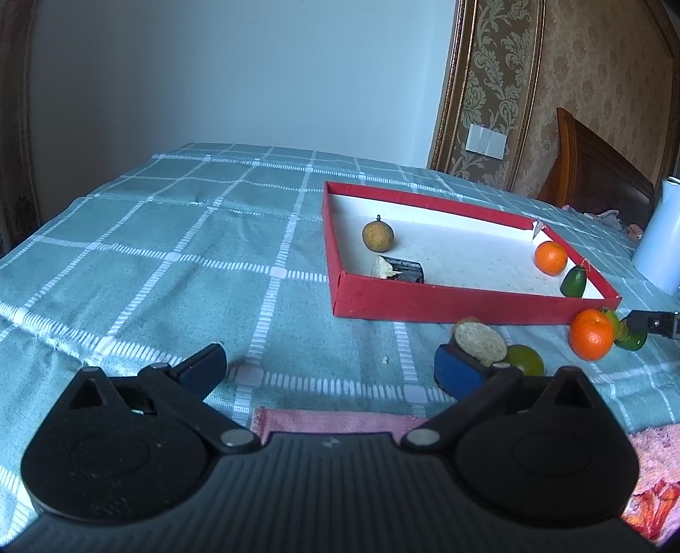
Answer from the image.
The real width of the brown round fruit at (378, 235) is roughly 2.9 cm.
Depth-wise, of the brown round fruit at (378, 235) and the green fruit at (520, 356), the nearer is the green fruit.
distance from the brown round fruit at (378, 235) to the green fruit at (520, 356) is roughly 16.3 cm
